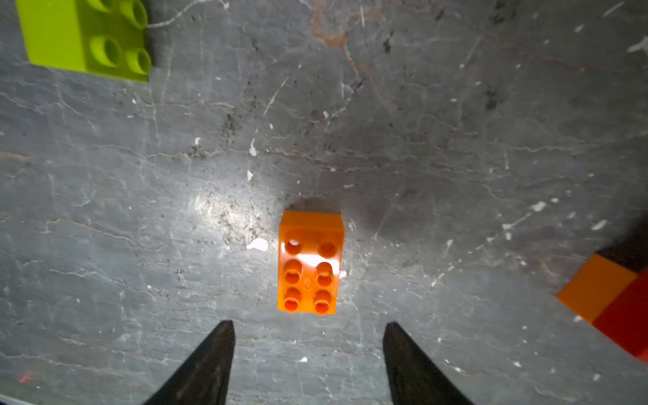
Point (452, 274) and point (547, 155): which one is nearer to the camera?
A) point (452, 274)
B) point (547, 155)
B)
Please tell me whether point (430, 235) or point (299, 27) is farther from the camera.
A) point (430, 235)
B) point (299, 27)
A)
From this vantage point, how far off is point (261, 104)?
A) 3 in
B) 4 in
B)
